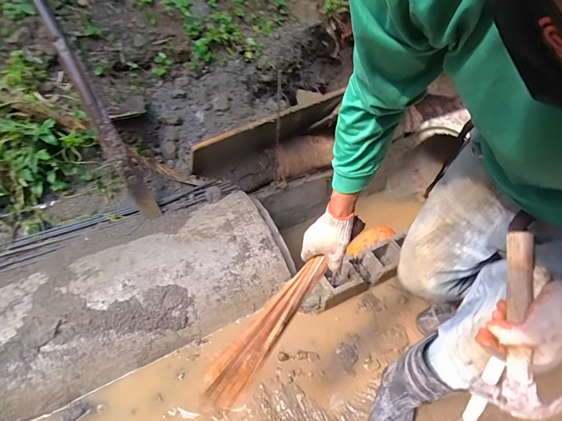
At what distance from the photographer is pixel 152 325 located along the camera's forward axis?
1103mm

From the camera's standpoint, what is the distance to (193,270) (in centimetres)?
117.1

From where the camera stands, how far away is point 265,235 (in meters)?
1.25

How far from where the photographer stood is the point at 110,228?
1.29 meters

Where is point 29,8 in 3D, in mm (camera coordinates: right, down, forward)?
(-1034, -829, 1388)

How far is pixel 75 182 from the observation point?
1.40 metres

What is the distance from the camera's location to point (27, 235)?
128.5 cm

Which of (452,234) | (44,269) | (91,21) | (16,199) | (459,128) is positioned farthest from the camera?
(459,128)

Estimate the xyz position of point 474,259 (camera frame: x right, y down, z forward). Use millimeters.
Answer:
(352, 90, 615)

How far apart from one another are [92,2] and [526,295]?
1.94m

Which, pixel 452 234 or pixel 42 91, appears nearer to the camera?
pixel 452 234

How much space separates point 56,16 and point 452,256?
5.729 feet

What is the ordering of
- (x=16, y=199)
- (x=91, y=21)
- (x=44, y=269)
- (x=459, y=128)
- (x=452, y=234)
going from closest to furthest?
(x=452, y=234) → (x=44, y=269) → (x=16, y=199) → (x=91, y=21) → (x=459, y=128)

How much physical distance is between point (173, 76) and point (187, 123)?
0.832ft

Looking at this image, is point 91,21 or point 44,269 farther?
point 91,21

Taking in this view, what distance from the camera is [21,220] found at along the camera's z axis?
132.3cm

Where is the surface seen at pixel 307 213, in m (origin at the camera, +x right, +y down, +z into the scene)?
(0.156, 0.015, 2.003)

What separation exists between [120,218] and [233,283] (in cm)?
53.9

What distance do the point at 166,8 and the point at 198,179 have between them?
2.623 ft

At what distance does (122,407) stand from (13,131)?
105.4 centimetres

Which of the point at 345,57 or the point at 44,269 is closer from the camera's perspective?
the point at 44,269

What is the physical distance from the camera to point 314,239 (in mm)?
676

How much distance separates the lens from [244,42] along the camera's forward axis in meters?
1.59
